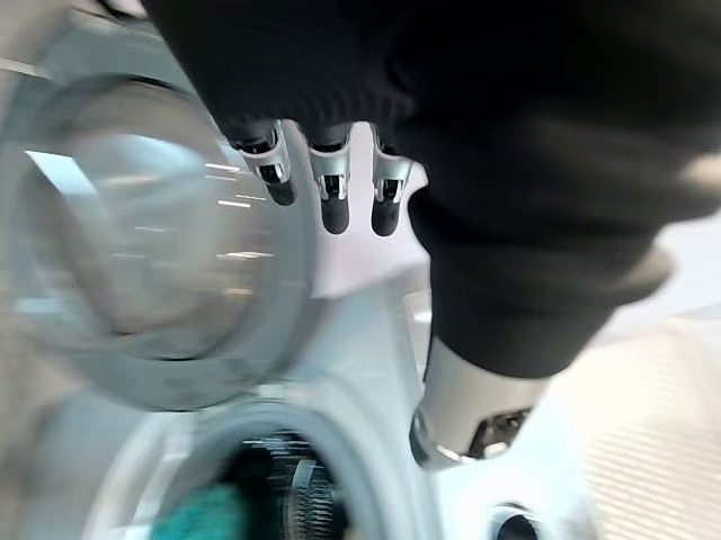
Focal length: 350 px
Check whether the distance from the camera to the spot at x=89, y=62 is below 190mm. No.
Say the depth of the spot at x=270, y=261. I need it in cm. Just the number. 36.3
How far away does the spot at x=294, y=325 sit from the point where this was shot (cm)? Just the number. 38.3
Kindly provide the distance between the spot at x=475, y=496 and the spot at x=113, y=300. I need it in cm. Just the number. 40.4
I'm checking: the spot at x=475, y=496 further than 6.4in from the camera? Yes.
